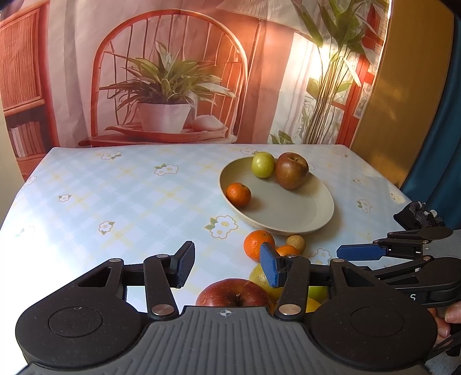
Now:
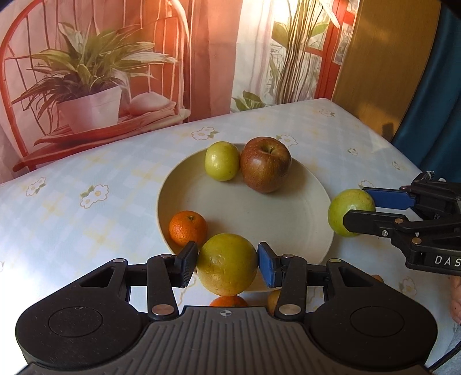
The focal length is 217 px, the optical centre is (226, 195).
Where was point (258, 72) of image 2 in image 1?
[292, 116]
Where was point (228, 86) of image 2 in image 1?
[268, 124]
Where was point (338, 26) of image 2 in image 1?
[360, 85]
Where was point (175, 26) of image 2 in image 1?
[238, 69]
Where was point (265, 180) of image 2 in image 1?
[290, 176]
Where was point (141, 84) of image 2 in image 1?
[206, 107]
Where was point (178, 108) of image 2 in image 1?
[228, 133]
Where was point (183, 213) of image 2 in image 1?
[238, 183]
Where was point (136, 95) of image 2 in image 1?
[200, 114]
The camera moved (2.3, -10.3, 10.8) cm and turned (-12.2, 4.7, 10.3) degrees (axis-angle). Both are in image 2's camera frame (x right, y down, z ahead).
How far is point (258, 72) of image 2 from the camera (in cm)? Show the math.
Same point in image 1: (292, 116)
Lens distortion: too large to triangulate
Depth by eye ≈ 47.2 cm
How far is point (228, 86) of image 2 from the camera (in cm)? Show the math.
Same point in image 1: (268, 124)
Lens distortion: too large to triangulate
Depth by eye ≈ 47.6 cm
